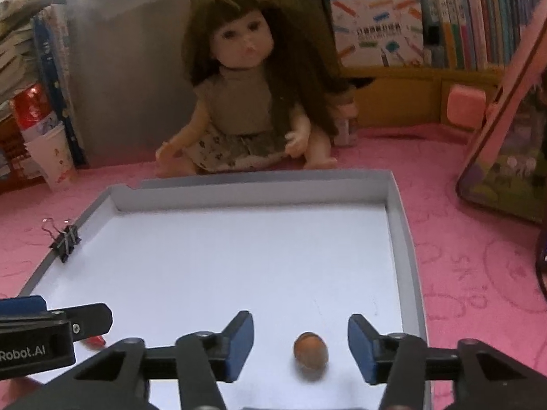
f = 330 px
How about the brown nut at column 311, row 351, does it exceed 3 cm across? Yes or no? no
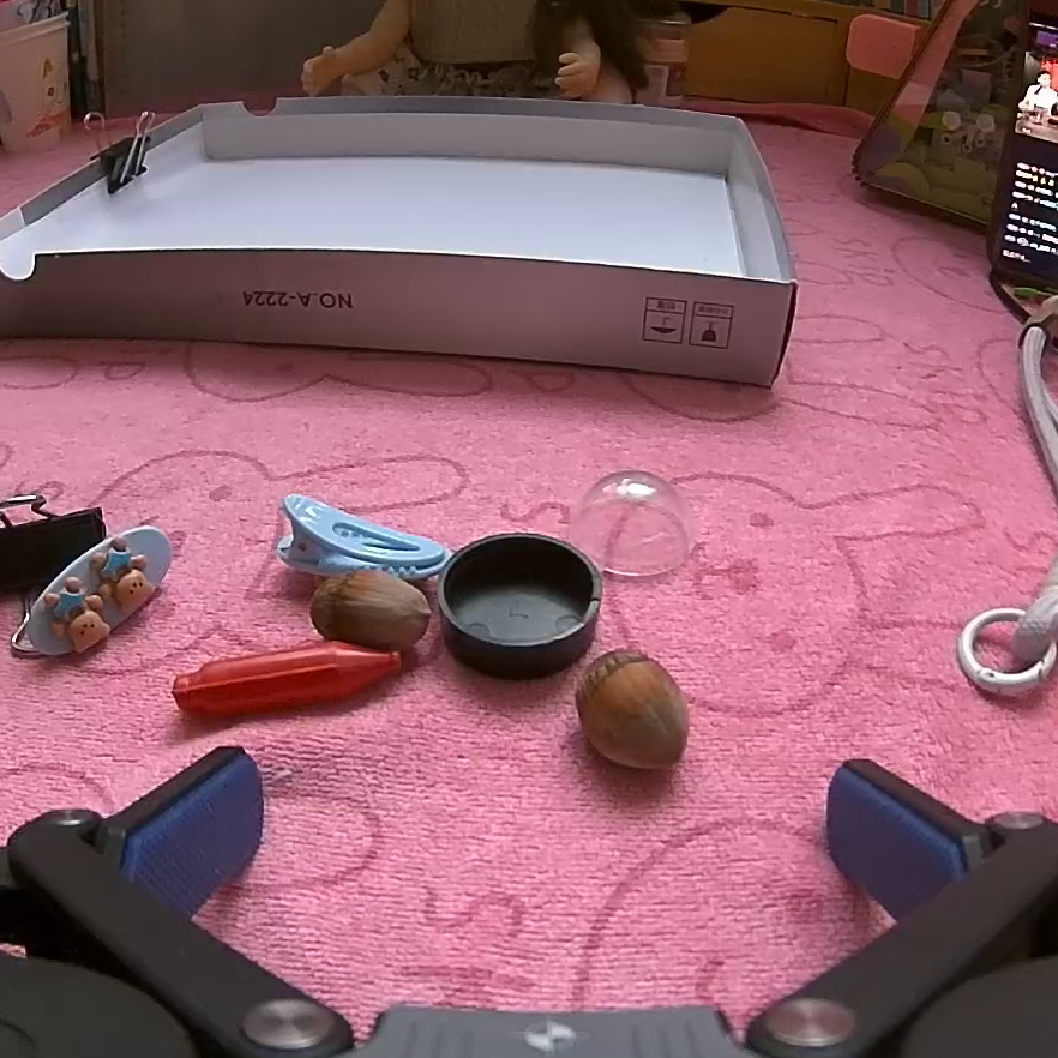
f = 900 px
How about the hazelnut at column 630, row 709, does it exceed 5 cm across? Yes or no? no
